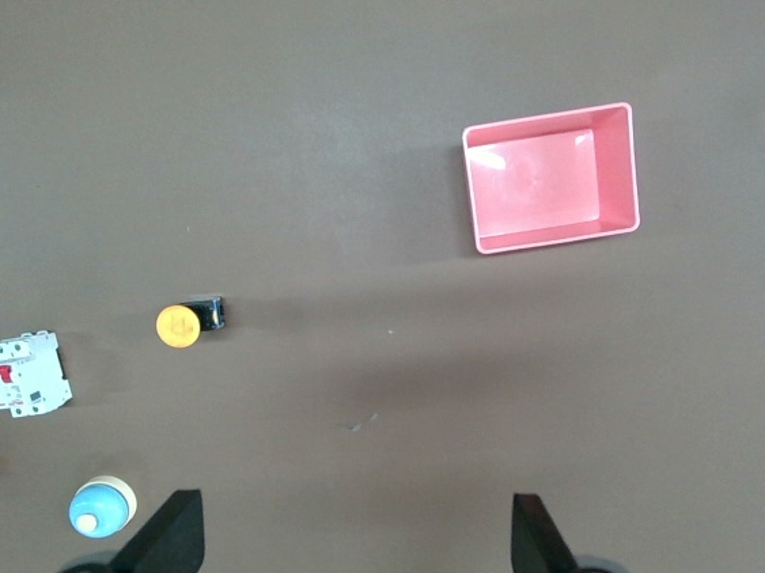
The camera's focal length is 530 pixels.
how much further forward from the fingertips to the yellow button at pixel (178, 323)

12.2 inches

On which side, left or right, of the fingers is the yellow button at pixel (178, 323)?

left

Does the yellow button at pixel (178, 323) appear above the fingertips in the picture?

yes

